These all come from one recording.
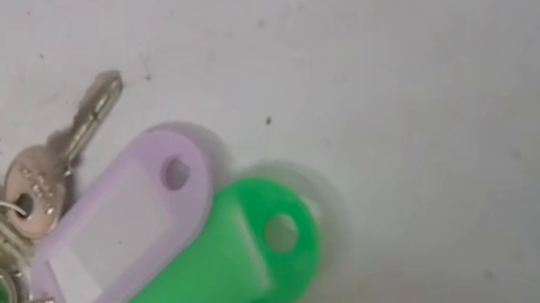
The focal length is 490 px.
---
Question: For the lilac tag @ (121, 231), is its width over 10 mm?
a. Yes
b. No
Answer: a

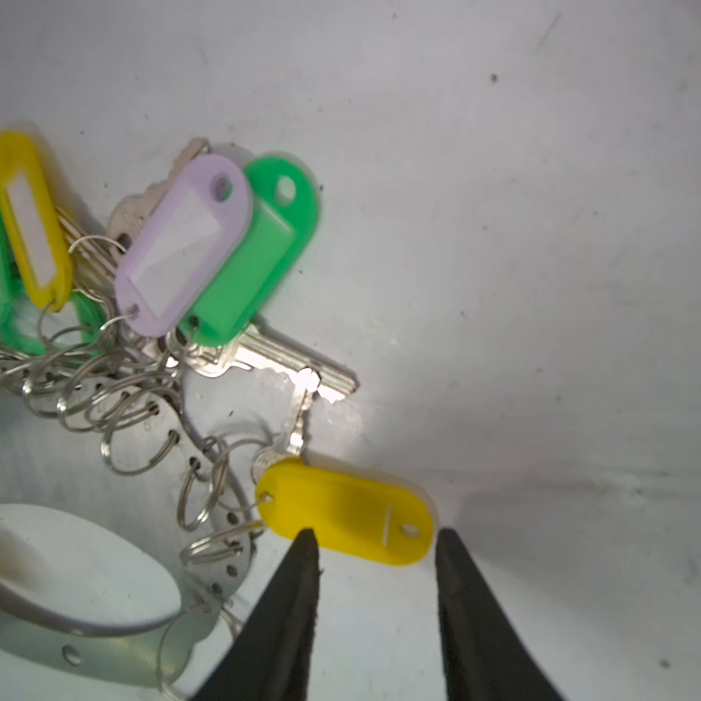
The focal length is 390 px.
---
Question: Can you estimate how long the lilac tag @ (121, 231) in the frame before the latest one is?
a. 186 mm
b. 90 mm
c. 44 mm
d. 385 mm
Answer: c

